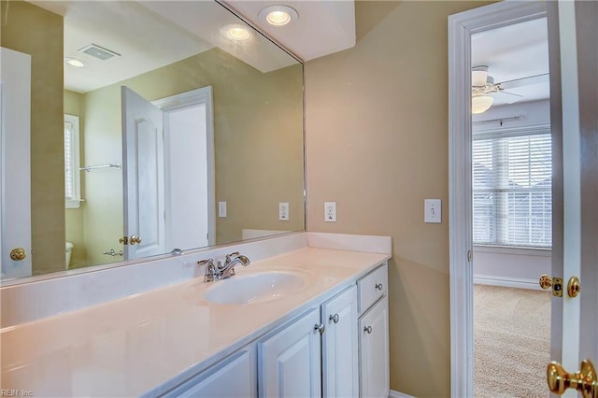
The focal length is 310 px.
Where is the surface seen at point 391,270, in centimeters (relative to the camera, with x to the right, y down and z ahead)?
(52, 40, 176)

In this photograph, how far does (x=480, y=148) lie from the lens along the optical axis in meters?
4.29

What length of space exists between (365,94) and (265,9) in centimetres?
70

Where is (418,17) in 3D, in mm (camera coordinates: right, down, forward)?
(637, -972, 1670)

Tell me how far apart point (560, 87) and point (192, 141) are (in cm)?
145

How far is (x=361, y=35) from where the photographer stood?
1.84 metres

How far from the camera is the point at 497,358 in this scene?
229cm

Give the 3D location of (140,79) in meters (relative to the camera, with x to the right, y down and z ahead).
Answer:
(-0.66, -0.49, 1.29)

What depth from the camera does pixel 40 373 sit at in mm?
609

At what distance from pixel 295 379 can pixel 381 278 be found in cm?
83

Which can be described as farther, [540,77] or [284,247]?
[540,77]

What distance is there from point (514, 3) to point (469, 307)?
145cm

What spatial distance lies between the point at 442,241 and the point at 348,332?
70cm

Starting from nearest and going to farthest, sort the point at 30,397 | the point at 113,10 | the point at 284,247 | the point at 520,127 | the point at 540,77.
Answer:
the point at 30,397 → the point at 113,10 → the point at 284,247 → the point at 540,77 → the point at 520,127

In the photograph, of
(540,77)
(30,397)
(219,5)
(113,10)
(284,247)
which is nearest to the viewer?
(30,397)

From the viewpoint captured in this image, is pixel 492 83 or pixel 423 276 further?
pixel 492 83

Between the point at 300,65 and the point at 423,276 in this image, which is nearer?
the point at 423,276

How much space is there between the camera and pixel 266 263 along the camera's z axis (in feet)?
5.28

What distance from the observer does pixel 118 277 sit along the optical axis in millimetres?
1039

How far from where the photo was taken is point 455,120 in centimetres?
155

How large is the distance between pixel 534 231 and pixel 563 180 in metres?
4.21

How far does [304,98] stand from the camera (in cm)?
208

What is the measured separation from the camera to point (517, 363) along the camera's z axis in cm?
221
